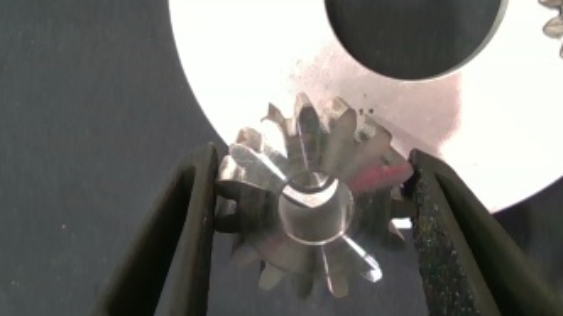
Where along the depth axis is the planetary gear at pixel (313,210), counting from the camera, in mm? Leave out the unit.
108
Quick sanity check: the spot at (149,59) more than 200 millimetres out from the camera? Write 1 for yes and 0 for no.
0
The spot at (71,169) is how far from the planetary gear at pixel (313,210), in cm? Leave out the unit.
9.7
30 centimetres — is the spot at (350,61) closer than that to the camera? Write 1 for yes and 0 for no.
1
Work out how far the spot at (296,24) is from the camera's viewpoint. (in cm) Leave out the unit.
15.7
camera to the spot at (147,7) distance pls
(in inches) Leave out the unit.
6.4
